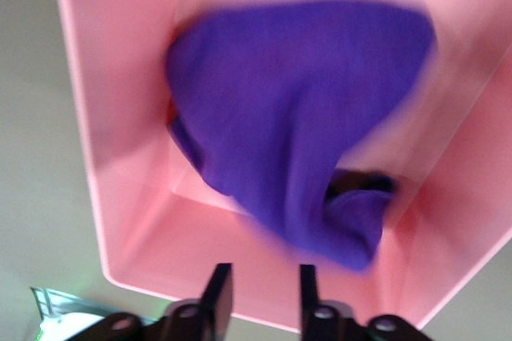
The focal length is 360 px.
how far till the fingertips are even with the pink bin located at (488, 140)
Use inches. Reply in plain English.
Depth-wise, along the approach, the pink bin located at (488, 140) lies in front of the fingers by 2.8 inches.
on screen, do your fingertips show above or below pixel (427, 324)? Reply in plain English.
In the camera image, the fingertips are above pixel (427, 324).
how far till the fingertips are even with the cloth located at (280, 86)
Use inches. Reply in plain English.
Depth-wise, along the approach, the cloth located at (280, 86) lies in front of the fingers by 3.6 inches.
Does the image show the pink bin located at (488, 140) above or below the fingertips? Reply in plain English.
The pink bin located at (488, 140) appears above the fingertips in the image.
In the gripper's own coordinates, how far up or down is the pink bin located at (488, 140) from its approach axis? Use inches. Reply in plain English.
For the arm to point straight at the pink bin located at (488, 140), its up/down shift in the gripper frame is 2.4 inches up.
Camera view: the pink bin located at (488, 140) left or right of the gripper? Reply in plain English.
The pink bin located at (488, 140) is positioned to the gripper's right.
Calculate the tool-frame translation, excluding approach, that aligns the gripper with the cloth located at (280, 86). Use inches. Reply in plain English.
The alignment correction needed for the cloth located at (280, 86) in gripper coordinates is 0.2 inches right and 3.8 inches up.
